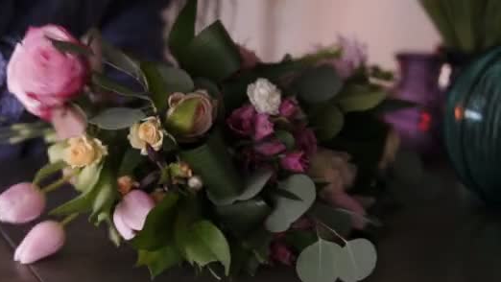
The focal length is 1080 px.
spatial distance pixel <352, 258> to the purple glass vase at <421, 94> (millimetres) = 618
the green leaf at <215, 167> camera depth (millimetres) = 880
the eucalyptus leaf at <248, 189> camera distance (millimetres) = 902
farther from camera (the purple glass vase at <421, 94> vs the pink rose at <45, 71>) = purple glass vase
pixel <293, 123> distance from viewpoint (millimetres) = 950
